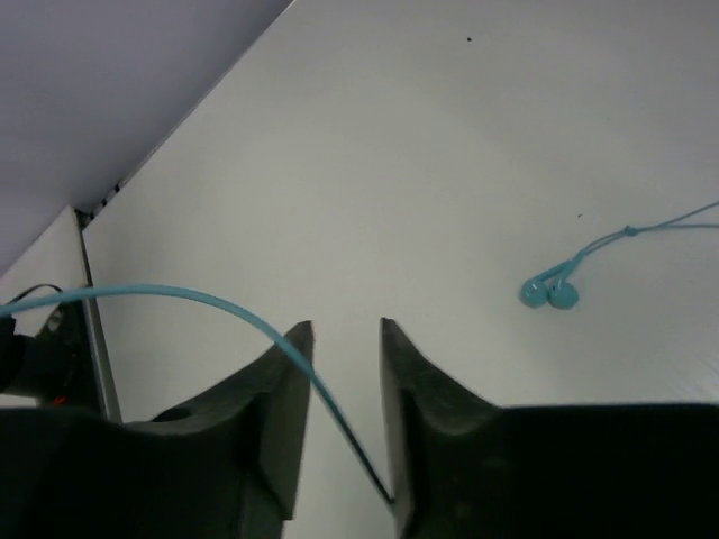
<question>Distance of the surface at (388, 51) from the lens? Tell me briefly.</question>
<answer>Approximately 43.8 cm.</answer>
<question>What's the as-the-crow-flies distance from the surface at (388, 51) to the surface at (547, 308)? Tell me briefly.</question>
<answer>30.7 cm or so.</answer>
<question>How far off is the surface at (307, 261) from whoever took this picture? Answer in a sentence.</question>
<answer>I'd say 38.6 cm.</answer>
